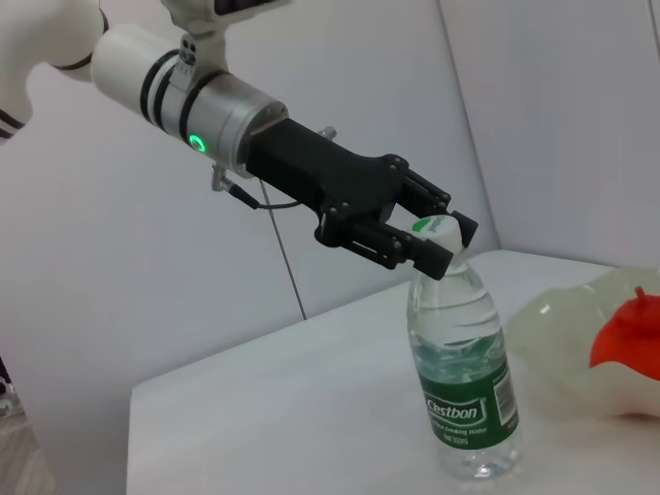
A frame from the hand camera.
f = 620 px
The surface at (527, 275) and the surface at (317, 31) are forty-five centimetres apart.
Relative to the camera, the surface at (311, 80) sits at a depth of eighty-nine centimetres.
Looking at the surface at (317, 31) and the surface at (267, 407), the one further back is the surface at (317, 31).
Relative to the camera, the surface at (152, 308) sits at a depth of eighty-six centimetres.
